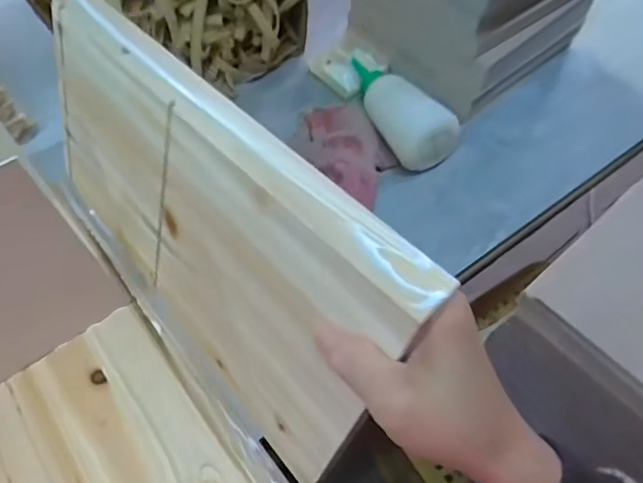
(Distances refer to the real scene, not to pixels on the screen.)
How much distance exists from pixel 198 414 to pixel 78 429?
0.093 m

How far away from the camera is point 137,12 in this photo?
0.540 meters

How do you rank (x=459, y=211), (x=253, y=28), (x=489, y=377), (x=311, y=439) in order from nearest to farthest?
(x=489, y=377), (x=311, y=439), (x=459, y=211), (x=253, y=28)

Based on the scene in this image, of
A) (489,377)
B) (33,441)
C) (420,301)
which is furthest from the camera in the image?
(33,441)

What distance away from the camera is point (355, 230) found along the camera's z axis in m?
0.259

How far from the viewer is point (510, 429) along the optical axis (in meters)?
0.271

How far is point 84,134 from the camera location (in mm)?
436

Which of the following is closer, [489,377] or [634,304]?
[489,377]

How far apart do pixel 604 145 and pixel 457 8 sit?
0.732 ft

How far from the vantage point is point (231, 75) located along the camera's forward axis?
599mm

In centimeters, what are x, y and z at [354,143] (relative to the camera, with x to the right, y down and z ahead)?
(3.3, -9.8, 53.8)

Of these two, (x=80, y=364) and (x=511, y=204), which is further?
(x=511, y=204)

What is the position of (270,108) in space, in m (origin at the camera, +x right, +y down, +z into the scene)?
(-0.057, -0.149, 0.595)

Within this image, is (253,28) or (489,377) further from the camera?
(253,28)

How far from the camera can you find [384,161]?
54.2 cm

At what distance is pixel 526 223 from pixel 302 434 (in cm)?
30.0

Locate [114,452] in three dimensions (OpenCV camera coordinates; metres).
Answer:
(-0.156, 0.159, 0.396)

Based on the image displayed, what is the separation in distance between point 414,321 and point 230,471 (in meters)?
0.224

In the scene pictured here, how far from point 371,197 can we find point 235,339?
0.205m

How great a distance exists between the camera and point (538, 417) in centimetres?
50.9

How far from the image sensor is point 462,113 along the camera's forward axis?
55.9 centimetres

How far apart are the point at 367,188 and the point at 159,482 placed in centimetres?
30.5

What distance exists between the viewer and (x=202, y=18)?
0.550 m
